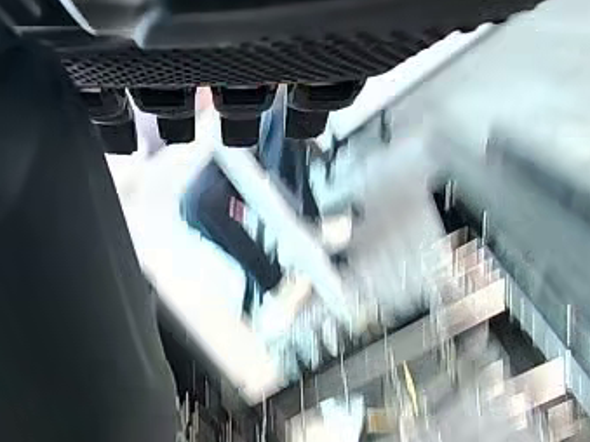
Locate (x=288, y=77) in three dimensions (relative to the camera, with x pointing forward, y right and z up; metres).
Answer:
(0.084, -0.001, 0.023)

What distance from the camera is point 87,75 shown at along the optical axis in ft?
0.229

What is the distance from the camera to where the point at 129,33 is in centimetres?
5.5

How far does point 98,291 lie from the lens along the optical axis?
0.190 feet

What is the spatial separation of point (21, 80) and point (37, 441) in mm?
39

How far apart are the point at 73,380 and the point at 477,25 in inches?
2.34

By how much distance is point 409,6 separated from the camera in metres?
0.056

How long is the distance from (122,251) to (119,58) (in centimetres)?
2.5

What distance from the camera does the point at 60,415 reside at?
55 mm

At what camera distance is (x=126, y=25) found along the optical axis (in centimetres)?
5.3

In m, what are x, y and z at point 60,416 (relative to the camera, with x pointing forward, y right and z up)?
(0.055, -0.026, -0.022)

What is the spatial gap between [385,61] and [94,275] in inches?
1.86

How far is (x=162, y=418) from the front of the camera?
0.071 m

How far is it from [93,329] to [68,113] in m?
0.025

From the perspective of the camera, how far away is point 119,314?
0.061m

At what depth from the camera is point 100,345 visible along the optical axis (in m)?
0.058

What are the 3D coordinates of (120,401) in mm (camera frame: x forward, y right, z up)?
(62, -21, -22)
